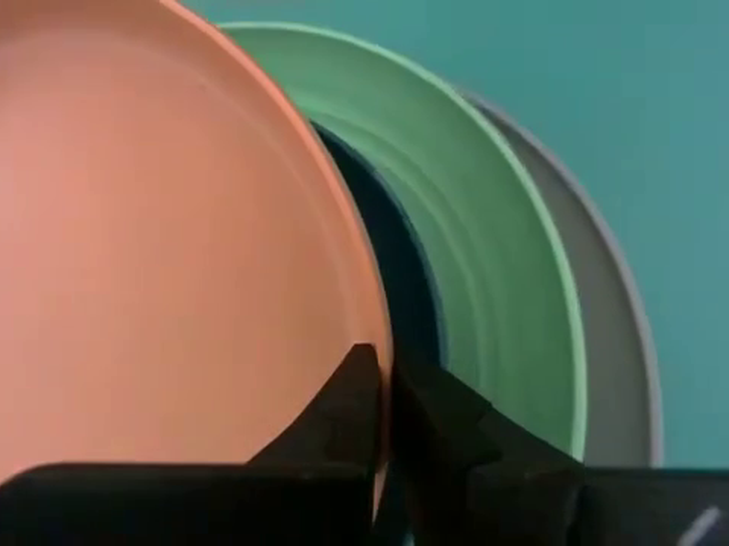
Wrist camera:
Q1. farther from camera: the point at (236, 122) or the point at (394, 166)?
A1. the point at (394, 166)

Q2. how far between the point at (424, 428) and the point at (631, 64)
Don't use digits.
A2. seven inches

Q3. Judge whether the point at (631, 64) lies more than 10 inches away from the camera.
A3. no

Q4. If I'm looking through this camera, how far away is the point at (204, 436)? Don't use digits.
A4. five inches

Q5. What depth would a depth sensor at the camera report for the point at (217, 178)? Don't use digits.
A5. five inches

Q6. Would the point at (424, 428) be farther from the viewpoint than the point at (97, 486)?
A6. yes

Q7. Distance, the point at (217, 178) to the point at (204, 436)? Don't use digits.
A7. three inches

